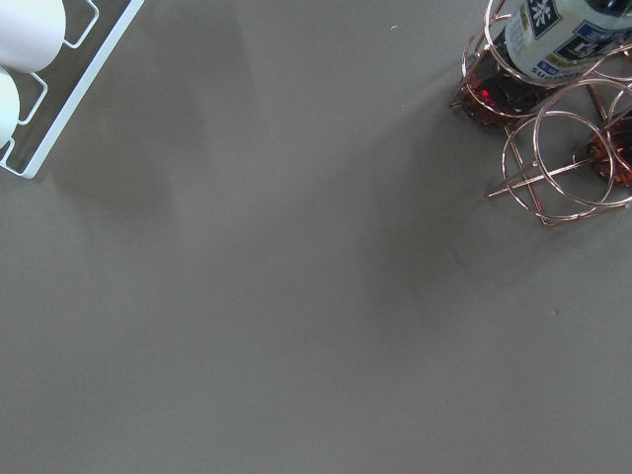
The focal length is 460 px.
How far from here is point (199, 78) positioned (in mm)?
436

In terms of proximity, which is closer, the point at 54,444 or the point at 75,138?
the point at 54,444

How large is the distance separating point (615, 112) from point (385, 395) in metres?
0.331

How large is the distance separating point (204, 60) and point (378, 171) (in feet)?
0.644

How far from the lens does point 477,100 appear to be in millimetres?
368

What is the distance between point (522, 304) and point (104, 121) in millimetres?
418

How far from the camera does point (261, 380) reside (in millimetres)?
403

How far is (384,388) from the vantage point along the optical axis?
1.308 ft

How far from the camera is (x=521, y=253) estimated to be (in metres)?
0.408

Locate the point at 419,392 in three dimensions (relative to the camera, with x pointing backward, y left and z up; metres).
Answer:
(-0.397, -0.089, -0.132)

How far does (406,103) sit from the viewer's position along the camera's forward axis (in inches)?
16.78

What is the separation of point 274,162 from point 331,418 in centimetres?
23.3

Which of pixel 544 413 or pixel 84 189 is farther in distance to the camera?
pixel 84 189

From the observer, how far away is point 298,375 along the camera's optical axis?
1.319ft

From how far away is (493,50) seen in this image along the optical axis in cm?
31.6

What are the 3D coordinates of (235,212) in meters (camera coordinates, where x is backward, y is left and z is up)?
(-0.420, 0.074, 0.025)

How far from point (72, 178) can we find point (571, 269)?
461 millimetres

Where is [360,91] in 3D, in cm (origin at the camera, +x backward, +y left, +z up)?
(-42.9, -4.1, 13.9)

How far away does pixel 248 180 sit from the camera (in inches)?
16.66

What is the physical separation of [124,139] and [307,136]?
0.172m
